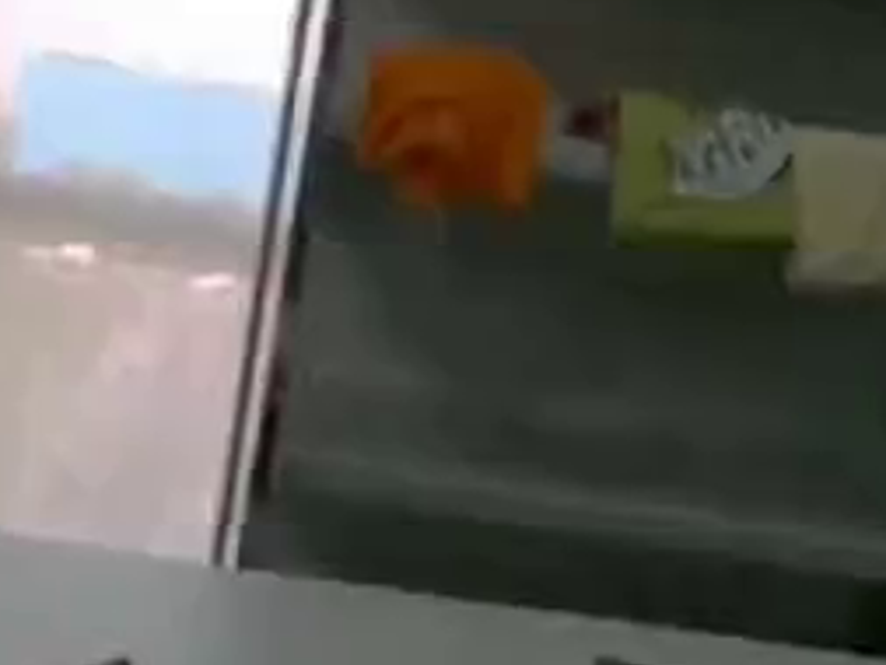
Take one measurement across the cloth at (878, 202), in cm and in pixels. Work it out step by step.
Real span ≈ 15.1 cm
Edges: (876, 284), (881, 137)
Span in pixels = √((881 − 876)² + (284 − 137)²) = 147 px
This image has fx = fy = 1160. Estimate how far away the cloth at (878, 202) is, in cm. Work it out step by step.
Distance = focal length × real span / span in pixels = 1160 × 15.1 / 147 = 119.2 cm
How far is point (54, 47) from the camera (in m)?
1.686
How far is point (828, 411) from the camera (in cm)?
159.8
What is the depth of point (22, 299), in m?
1.746
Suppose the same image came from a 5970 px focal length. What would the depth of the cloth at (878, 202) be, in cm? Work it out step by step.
Distance = focal length × real span / span in pixels = 5970 × 15.1 / 147 = 613.2 cm
